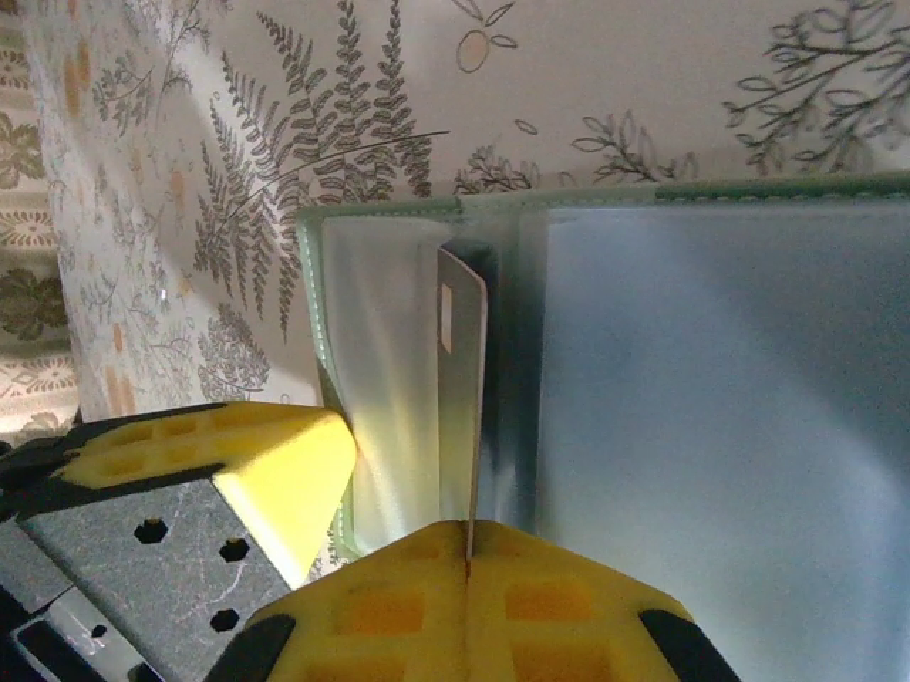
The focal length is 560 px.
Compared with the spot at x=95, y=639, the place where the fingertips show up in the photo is higher.
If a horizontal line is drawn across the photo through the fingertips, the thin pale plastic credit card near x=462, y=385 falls above it.
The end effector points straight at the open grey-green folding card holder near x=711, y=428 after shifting 3.7 centimeters right and 2.5 centimeters up.
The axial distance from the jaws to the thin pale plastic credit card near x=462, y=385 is 3.1 centimeters.
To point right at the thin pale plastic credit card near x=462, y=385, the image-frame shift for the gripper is up.
